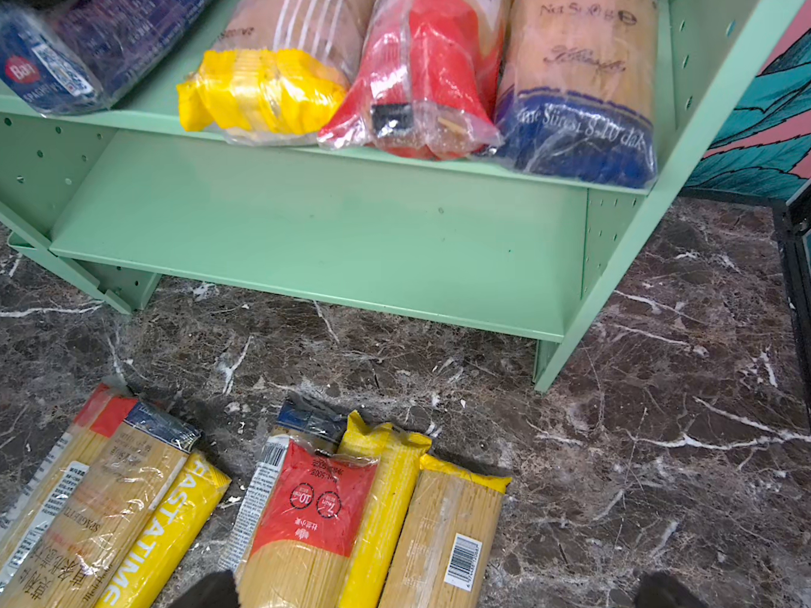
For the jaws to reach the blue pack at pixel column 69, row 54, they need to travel 6.3 in to the left, 4.8 in up and 6.2 in forward.
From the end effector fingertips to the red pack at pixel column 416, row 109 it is 6.3 in.
